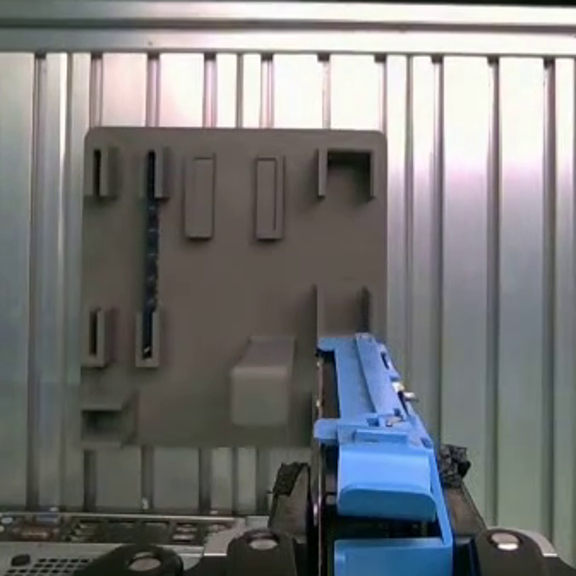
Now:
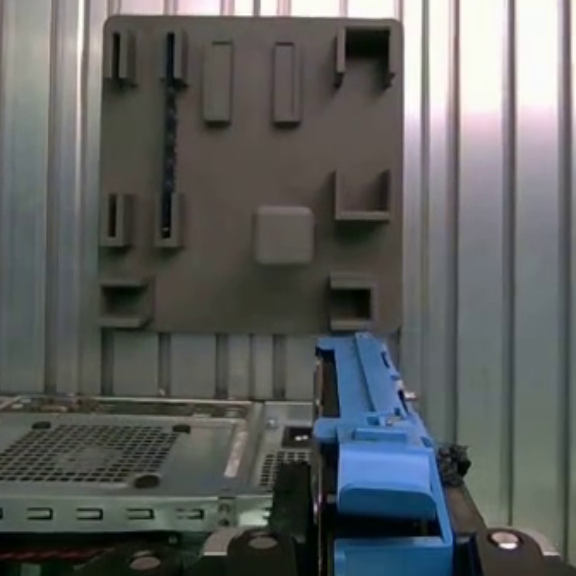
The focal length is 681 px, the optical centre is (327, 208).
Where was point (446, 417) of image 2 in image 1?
hidden
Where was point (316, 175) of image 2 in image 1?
[297, 289]
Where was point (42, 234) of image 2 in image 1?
[24, 345]
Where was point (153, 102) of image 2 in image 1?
[134, 216]
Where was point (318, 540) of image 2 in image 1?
on the gripper
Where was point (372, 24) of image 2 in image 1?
[354, 144]
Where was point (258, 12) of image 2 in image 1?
[240, 123]
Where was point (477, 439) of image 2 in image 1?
hidden
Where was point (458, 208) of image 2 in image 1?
[442, 318]
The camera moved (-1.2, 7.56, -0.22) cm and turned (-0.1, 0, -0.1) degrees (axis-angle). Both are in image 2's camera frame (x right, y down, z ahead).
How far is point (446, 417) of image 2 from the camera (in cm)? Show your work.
Match in image 1: hidden, so can't triangulate
Estimated depth ≈ 46.9 cm
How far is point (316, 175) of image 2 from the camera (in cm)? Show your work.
Match in image 1: (297, 289)
Lens distortion: small
Without the rotation = (297, 289) rotated by (0.1, 0, 0.1) degrees = (297, 288)
Disparity in y = 288 − 175 = 113 px
Pixels from centre = 288 − 208 = 80 px
Depth = (focal length × move down − pixels from centre × move ahead) / disparity = (681 × 7.56 − 80 × (-0.22)) / 113 = (5148.36 − (-17.6)) / 113 = 5165.96 / 113 = 45.7 cm
